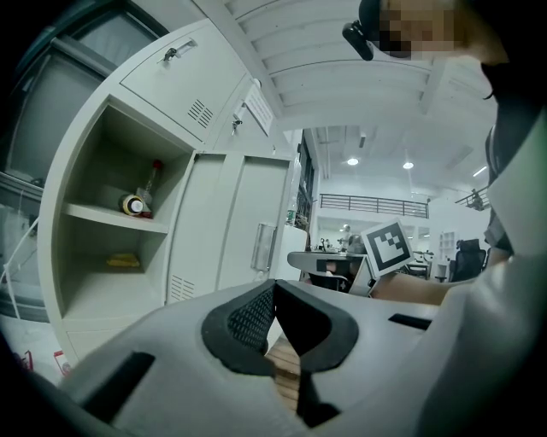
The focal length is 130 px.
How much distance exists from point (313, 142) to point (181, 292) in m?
5.204

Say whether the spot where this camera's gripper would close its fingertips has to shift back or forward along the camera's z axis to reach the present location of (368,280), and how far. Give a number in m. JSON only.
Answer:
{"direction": "forward", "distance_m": 0.023}

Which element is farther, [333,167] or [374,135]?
[333,167]

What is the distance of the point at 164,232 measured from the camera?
28.1cm

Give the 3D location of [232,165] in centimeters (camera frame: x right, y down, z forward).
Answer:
(-9.3, -11.5, 27.2)

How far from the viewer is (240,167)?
27.0 centimetres

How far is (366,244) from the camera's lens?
0.146 meters

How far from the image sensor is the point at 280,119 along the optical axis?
1455 millimetres

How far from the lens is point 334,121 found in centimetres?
126.8

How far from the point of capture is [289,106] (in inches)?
56.59

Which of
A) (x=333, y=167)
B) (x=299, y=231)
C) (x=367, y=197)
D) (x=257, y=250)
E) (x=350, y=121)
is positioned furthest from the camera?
(x=333, y=167)

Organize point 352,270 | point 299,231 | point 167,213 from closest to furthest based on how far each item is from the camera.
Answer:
point 352,270, point 167,213, point 299,231

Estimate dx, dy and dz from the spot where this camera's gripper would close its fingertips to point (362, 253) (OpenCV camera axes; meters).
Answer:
(0.118, 0.000, 0.048)

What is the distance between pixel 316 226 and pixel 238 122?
555.2 cm

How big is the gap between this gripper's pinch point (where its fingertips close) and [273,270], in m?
0.134

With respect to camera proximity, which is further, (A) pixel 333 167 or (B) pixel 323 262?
(A) pixel 333 167

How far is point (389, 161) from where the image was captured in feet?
13.041

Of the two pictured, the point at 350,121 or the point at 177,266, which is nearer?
the point at 177,266

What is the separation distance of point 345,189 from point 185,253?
6.286m

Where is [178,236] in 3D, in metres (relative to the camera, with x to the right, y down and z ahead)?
(-0.229, 0.050, 0.268)

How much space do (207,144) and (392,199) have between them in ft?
22.186

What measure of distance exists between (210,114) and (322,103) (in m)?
1.650

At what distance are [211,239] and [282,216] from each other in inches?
6.03

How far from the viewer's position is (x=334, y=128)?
367.6cm

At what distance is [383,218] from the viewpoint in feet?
15.333

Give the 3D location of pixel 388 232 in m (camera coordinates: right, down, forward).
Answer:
(0.152, 0.022, 0.138)

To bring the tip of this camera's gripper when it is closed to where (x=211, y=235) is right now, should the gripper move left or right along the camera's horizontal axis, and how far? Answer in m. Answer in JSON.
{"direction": "left", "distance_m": 0.136}
